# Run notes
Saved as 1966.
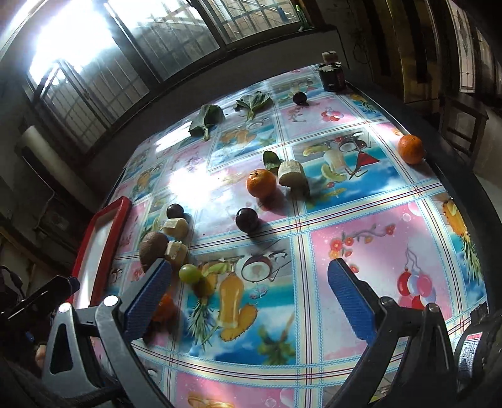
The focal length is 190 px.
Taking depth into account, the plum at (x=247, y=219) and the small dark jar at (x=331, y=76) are 36.7 centimeters apart.
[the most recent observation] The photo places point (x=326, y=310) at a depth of 13.6 centimeters.
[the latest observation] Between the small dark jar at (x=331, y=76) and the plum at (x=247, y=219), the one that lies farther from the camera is the small dark jar.
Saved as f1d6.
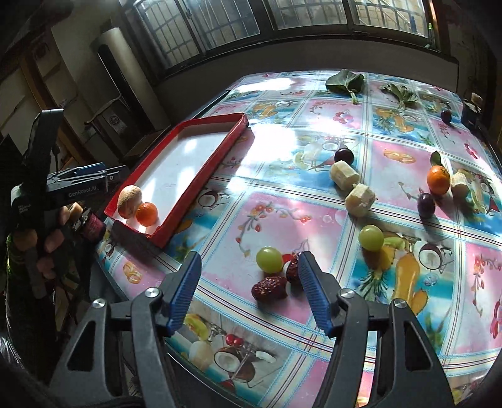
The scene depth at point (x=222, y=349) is 13.9 centimeters.
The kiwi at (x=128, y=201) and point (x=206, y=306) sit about 23.0 centimeters from each other.
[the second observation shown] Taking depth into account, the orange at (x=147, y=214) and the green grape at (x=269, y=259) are 19.2 centimeters apart.
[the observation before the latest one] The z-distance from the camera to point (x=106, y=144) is 138.7 centimeters.
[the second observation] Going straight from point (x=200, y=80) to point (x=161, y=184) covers 158.8 centimeters.
